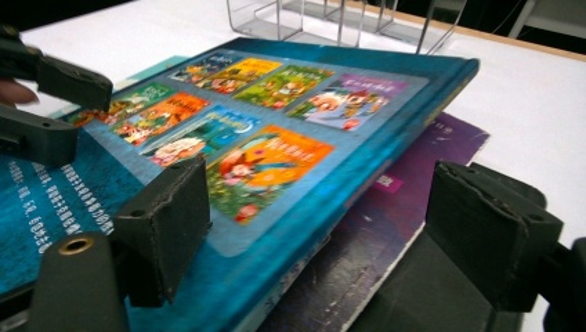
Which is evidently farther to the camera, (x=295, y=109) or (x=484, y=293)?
(x=295, y=109)

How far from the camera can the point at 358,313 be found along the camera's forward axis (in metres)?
0.11

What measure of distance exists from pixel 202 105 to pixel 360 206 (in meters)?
0.12

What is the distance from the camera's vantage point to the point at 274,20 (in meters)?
0.40

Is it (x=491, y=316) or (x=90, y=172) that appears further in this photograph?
(x=90, y=172)

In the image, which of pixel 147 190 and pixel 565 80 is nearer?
pixel 147 190

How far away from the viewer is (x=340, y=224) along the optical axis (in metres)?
0.13

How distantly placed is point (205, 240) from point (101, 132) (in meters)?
0.14

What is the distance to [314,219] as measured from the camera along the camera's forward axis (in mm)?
106

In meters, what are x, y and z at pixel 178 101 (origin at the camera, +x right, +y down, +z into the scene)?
(-0.077, -0.043, 0.203)

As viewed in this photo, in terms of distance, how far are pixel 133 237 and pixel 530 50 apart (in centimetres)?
45.0

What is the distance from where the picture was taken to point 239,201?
10.3 cm

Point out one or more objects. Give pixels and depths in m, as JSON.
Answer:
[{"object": "purple book", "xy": [416, 158], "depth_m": 0.163}]

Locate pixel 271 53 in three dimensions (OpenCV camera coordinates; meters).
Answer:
(-0.017, -0.092, 0.245)

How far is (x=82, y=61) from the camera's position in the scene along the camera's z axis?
0.34 meters

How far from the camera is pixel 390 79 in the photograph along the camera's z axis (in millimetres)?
176

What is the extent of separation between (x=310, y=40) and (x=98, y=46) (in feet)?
0.84

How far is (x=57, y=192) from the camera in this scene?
13.8 cm
